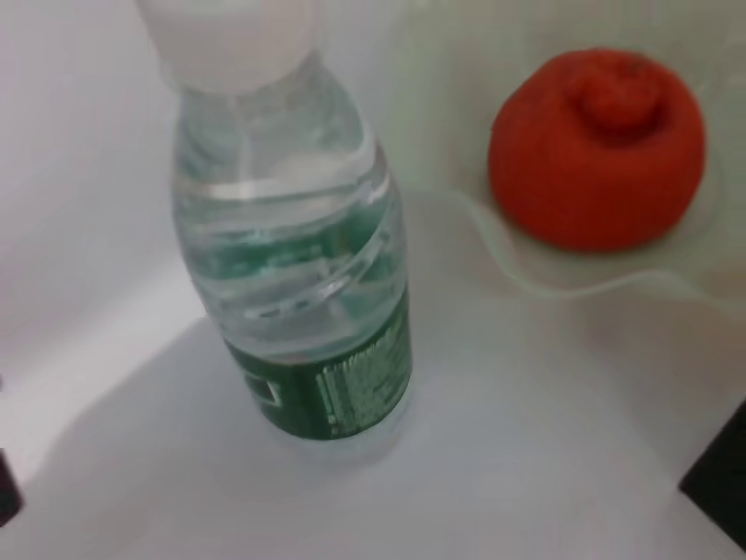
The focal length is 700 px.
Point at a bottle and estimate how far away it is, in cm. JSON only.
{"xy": [288, 221], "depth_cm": 15.8}
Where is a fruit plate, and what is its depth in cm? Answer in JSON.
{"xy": [462, 55], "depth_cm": 33.0}
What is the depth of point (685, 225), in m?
0.31
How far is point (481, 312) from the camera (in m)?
0.29
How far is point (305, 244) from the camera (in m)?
0.16
